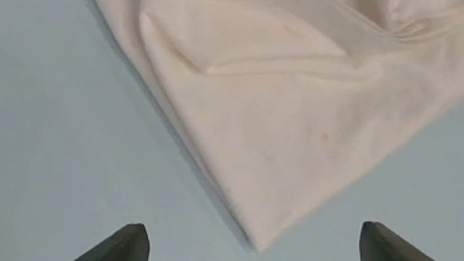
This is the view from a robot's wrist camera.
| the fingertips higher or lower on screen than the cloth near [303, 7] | Lower |
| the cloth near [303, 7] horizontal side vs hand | Right |
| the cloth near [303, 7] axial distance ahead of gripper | 7 in |
